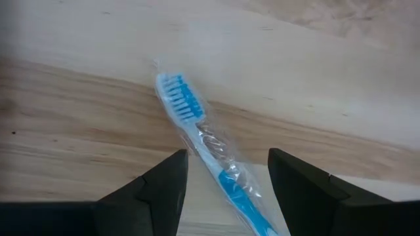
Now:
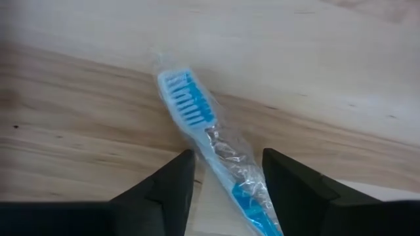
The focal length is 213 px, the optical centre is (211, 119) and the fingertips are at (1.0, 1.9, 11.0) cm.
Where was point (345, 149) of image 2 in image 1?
[307, 143]
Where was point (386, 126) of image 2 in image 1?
[341, 123]
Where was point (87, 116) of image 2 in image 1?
[81, 121]
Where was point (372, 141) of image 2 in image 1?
[330, 136]
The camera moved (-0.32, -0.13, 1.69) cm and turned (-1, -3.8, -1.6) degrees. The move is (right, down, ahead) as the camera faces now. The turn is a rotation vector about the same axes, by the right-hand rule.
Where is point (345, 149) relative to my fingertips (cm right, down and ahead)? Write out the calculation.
Same point in image 1: (307, 143)
Lens distortion: small
Without the rotation = (307, 143) rotated by (1, 3.8, 1.6) degrees = (324, 143)
Disparity in x = 324 - 345 = -21 px
Pixels from centre = 324 - 211 = 113 px
Depth = (focal length × move right - pixels from centre × move ahead) / disparity = (213 × (-0.32) - 113 × 1.69) / (-21) = (-68.16 - 190.97) / (-21) = -259.13 / (-21) = 12.3 cm
Right of the camera = (x - centre x) × depth / focal length = (345 - 211) × 12.3 / 213 = 7.7 cm
Down from the camera = (y - centre y) × depth / focal length = (149 - 119) × 12.3 / 213 = 1.7 cm
Offset = (right, down, depth) - fingertips = (7.7, 1.7, 12.3) - (1.0, 1.9, 11.0) = (6.7, -0.2, 1.3) cm
Between the fingers? no
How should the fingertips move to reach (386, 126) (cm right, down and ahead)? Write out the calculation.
Same point in image 1: (341, 123)
Lens distortion: small
Without the rotation = (341, 123) rotated by (1, 3.8, 1.6) degrees = (361, 123)
Disparity in x = 361 - 386 = -25 px
Pixels from centre = 361 - 211 = 150 px
Depth = (focal length × move right - pixels from centre × move ahead) / disparity = (213 × (-0.32) - 150 × 1.69) / (-25) = (-68.16 - 253.5) / (-25) = -321.66 / (-25) = 12.9 cm
Right of the camera ≈ 10.8 cm
Down from the camera ≈ 0.4 cm
Offset = (right, down, depth) - fingertips = (10.8, 0.4, 12.9) - (1.0, 1.9, 11.0) = (9.8, -1.5, 1.9) cm
Between the fingers? no
